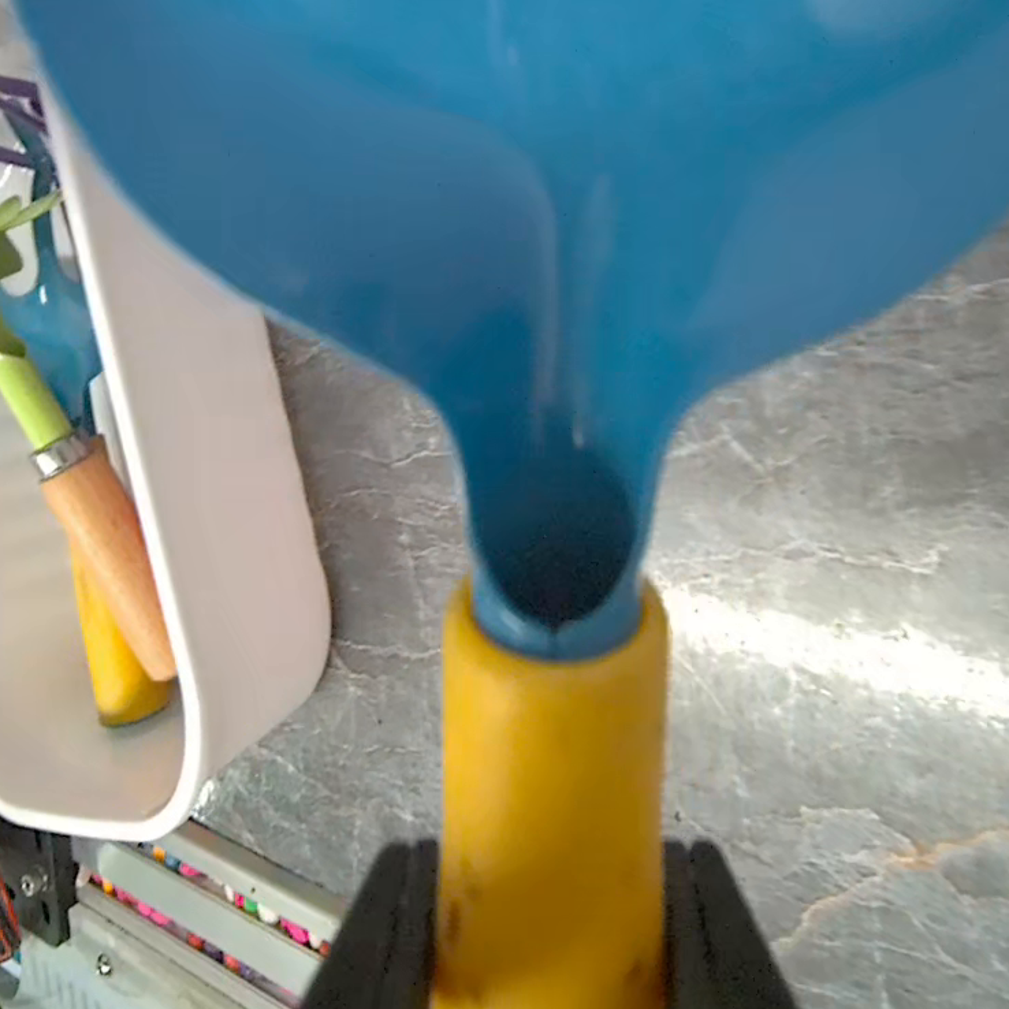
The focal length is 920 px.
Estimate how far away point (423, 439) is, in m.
0.276
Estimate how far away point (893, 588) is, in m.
0.207
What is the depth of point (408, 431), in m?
0.279
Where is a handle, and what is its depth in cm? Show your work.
Pixel: (550, 879)
Opposite edges: (436, 902), (661, 904)
Size in pixels = sqrt((661 - 436)^2 + (904 - 902)^2) = 225 px
True size: about 1.7 cm
Depth = focal length * true size / size in pixels = 920 * 1.7 / 225 = 7.0 cm
